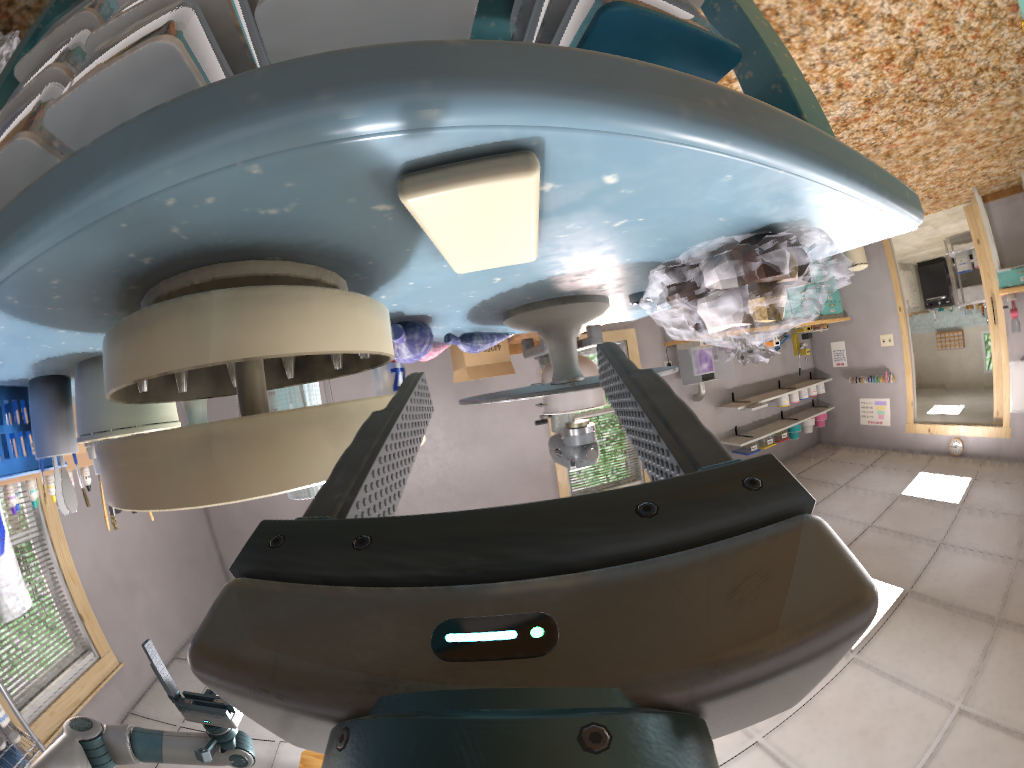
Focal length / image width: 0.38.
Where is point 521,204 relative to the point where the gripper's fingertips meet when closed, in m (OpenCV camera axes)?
(0.005, -0.093, -0.016)

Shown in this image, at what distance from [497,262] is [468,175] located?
0.131m

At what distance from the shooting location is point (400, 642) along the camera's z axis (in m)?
0.048

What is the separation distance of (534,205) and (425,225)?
6.1 cm

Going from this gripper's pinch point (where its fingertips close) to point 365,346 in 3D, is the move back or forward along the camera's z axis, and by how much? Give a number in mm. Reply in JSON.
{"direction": "forward", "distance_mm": 42}

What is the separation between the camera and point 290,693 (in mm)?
39

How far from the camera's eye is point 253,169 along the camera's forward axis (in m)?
0.123

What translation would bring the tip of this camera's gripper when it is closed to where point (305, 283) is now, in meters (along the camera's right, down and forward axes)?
(-0.156, -0.072, 0.047)

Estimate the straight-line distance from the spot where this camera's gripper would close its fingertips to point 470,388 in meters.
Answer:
2.639

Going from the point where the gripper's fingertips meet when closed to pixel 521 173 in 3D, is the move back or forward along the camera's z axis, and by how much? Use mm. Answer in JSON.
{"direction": "back", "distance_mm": 48}

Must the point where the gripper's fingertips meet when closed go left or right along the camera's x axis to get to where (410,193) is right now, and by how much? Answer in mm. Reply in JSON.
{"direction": "left", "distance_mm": 48}

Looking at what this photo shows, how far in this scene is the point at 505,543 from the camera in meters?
0.068

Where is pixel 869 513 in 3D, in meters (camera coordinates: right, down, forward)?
(2.669, 0.967, 1.879)

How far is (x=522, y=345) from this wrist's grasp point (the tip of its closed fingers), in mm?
2021

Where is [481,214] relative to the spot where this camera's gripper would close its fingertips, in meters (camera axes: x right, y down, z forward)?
(-0.017, -0.090, -0.011)

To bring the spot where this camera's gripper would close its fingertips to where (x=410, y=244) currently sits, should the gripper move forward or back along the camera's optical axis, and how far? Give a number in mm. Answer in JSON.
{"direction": "forward", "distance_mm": 52}

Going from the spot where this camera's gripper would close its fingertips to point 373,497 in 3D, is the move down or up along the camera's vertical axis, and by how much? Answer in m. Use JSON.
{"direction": "down", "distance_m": 0.041}

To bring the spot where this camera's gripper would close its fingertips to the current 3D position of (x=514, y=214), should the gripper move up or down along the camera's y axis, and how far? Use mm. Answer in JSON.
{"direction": "up", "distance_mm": 93}

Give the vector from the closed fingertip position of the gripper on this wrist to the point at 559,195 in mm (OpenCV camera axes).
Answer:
(29, -113, 10)

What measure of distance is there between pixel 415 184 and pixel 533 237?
0.105 m
